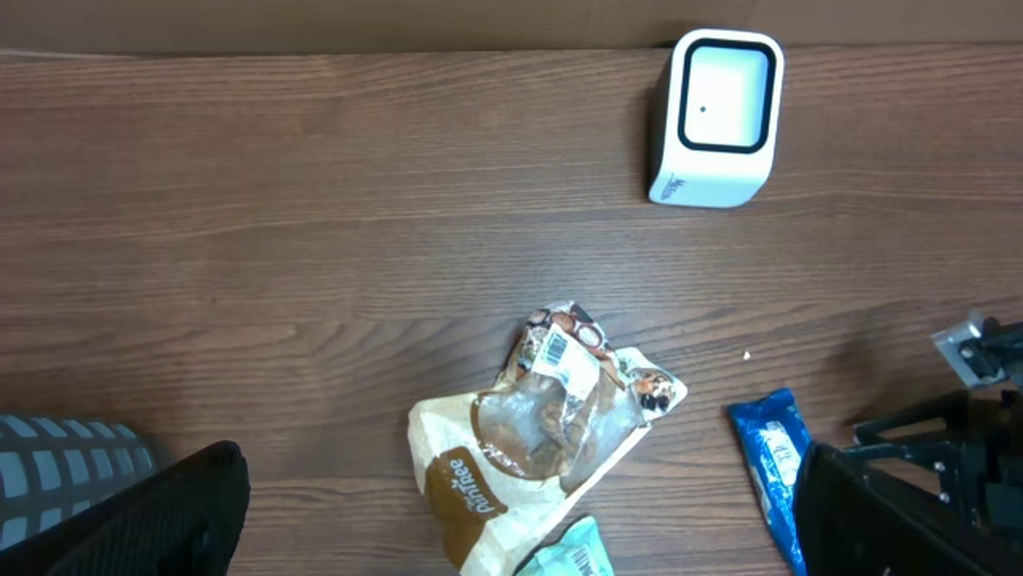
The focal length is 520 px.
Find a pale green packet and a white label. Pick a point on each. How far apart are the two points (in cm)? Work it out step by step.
Pale green packet: at (573, 554), depth ~ 38.5 cm
White label: at (563, 362), depth ~ 38.7 cm
Difference in the image plane ~ 14.3 cm
Depth difference = 38.7 - 38.5 = 0.2 cm
Total distance = sqrt(difference in the image plane**2 + depth difference**2) = sqrt(14.3**2 + 0.2**2) = 14.3 cm
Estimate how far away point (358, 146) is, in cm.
46.5
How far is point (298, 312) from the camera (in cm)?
43.3
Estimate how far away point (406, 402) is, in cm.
42.1
